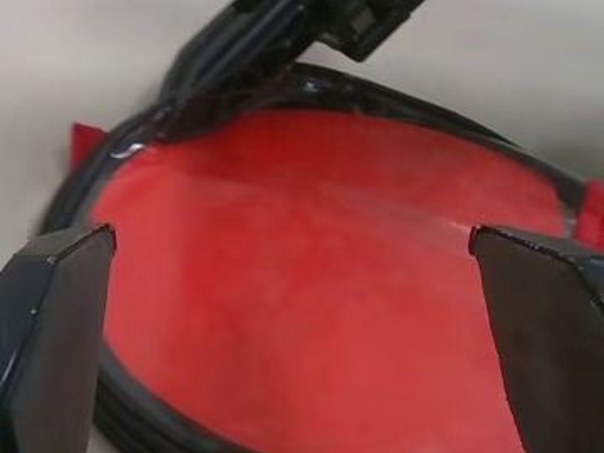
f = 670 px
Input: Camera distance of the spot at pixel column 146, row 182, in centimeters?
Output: about 22.7 centimeters
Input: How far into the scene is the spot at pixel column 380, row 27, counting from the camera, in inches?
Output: about 8.7 inches
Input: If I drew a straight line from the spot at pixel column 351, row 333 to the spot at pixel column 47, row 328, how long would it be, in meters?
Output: about 0.141 meters
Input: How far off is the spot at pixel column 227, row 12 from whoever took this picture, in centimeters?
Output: about 23.6 centimeters
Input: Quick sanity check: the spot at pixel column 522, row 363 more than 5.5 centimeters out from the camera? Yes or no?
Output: yes
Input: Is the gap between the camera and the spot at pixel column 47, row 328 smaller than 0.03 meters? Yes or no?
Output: no
